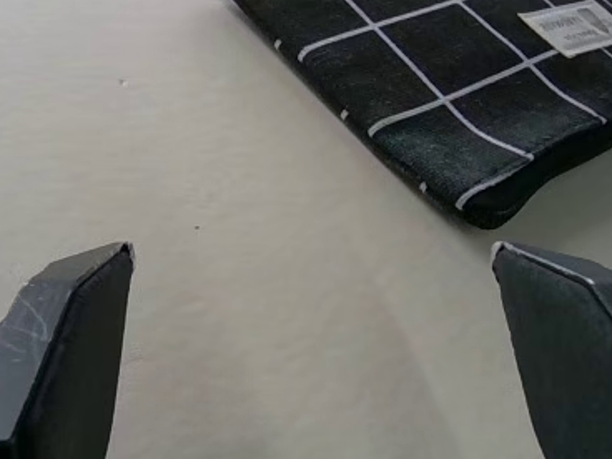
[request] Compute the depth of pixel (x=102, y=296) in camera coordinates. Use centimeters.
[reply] 8.7 centimeters
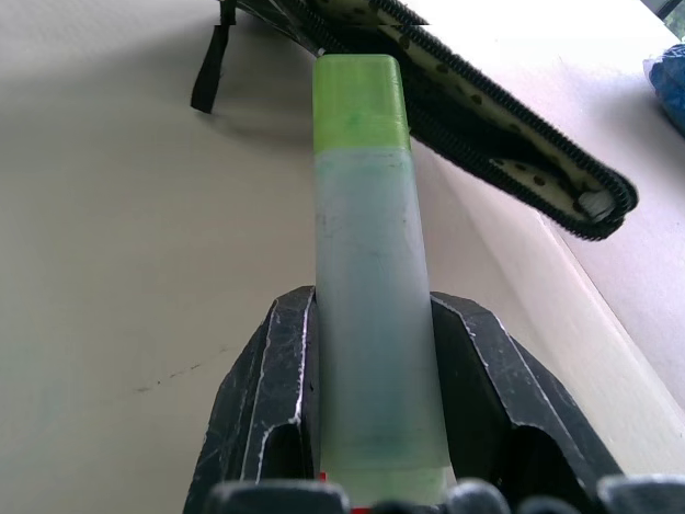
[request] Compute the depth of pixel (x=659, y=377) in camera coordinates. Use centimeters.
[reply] 21.8 centimeters
